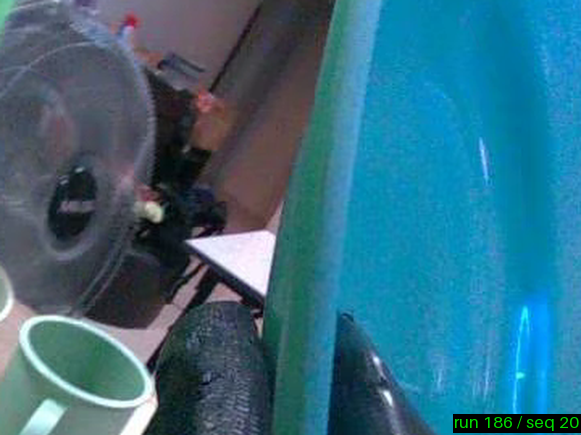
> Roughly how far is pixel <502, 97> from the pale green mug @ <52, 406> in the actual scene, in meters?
0.26 m.
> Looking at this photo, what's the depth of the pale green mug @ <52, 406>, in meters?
0.32 m.
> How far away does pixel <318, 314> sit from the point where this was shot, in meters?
0.06 m.
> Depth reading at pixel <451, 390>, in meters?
0.18 m.
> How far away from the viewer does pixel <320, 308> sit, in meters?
0.06 m.
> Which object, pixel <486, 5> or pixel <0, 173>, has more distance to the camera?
Pixel <0, 173>.
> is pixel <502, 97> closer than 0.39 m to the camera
Yes.
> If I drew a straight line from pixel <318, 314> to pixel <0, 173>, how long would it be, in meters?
0.71 m.
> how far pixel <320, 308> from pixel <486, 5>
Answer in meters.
0.13 m.
